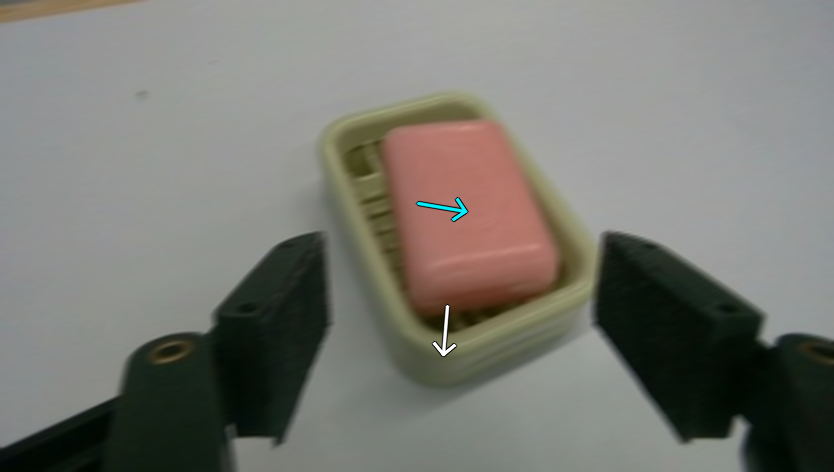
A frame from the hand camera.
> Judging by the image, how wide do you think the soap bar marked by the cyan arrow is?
Looks like 5.1 cm.
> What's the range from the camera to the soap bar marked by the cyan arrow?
I'd estimate 15.4 cm.
